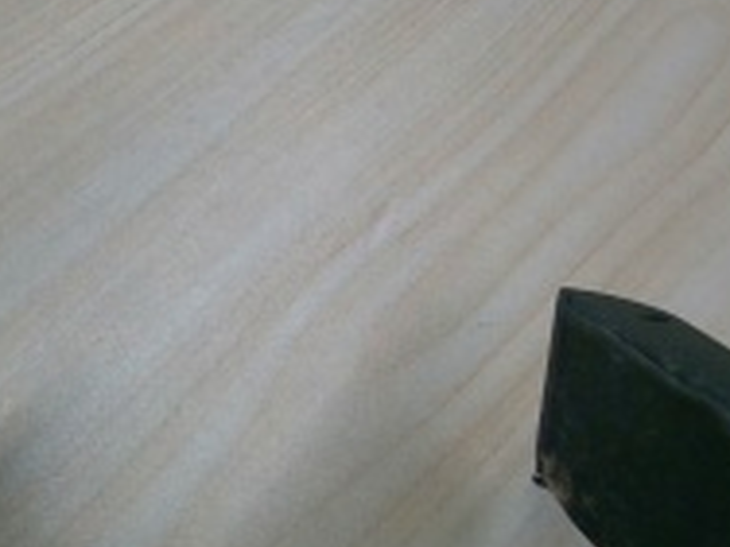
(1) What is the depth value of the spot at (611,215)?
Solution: Around 5.9 inches.
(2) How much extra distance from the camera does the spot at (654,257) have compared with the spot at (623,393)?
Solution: Roughly 2.4 inches farther from the camera.
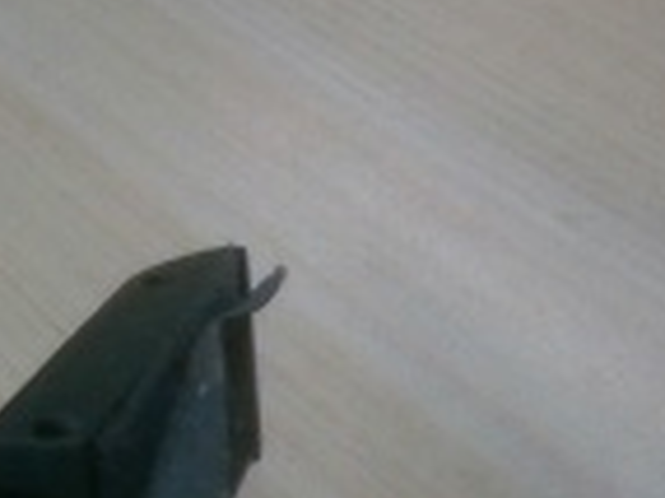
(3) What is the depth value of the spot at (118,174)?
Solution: Around 6.5 inches.
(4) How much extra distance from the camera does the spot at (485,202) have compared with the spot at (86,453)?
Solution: Roughly 3.3 inches farther from the camera.
